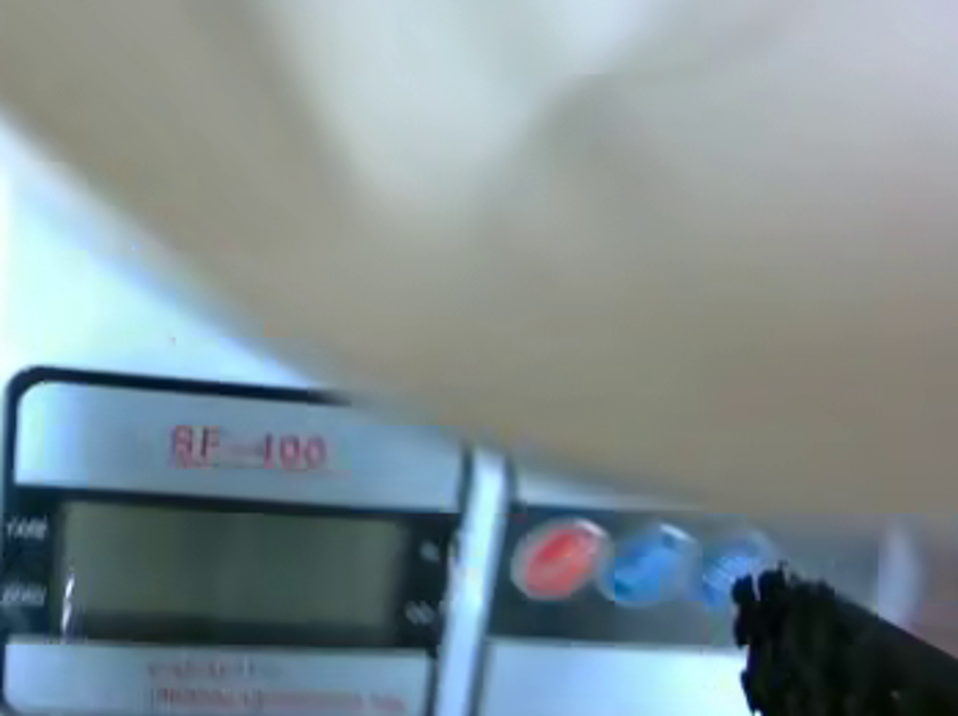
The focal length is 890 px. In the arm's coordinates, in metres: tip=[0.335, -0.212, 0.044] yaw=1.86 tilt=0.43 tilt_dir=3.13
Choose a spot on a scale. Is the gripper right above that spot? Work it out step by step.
Scale: at (286, 582)
Spot straight below the gripper: (313, 523)
Gap right in the image ≈ -0.004 m
Gap up in the image ≈ -0.009 m
Image right, in the arm's axes = (cos(yaw), sin(yaw)) = (cos(1.86), sin(1.86)) = (-0.285, 0.958)
Image up, in the arm's axes = (-sin(yaw), cos(yaw)) = (-0.958, -0.285)
Move = gap right * image right + gap up * image up = -0.004 * (-0.285, 0.958) + (-0.009) * (-0.958, -0.285) = (0.010, -0.001) m
Goal = tip + move = (0.335, -0.212) + (0.010, -0.001) = (0.345, -0.213) m
Distance to move = sqrt(0.010^2 + (-0.001)^2) = 0.010 m
Lined up (within 0.02 m)? 0.010 < 0.02, so yes
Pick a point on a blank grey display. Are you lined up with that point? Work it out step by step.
Blank grey display: at (152, 561)
Spot straight below the gripper: (313, 523)
Gap right in the image ≈ -0.024 m
Gap up in the image ≈ -0.006 m
Image right, in the arm's axes = (cos(yaw), sin(yaw)) = (cos(1.86), sin(1.86)) = (-0.285, 0.958)
Image up, in the arm's axes = (-sin(yaw), cos(yaw)) = (-0.958, -0.285)
Move = gap right * image right + gap up * image up = -0.024 * (-0.285, 0.958) + (-0.006) * (-0.958, -0.285) = (0.013, -0.021) m
Goal = tip + move = (0.335, -0.212) + (0.013, -0.021) = (0.348, -0.233) m
Distance to move = sqrt(0.013^2 + (-0.021)^2) = 0.025 m
Lined up (within 0.02 m)? 0.025 >= 0.02, so no
